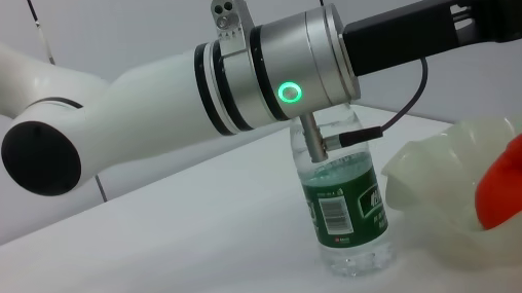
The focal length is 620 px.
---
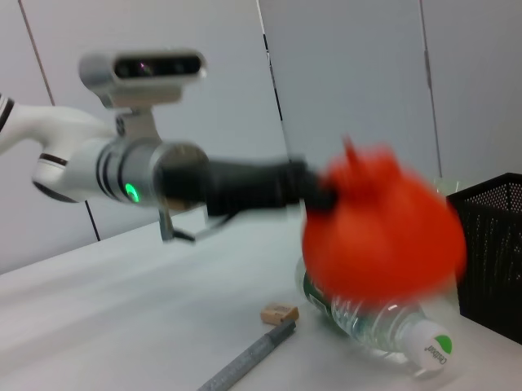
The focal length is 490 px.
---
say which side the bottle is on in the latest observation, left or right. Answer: Right.
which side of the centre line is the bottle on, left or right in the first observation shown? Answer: Right.
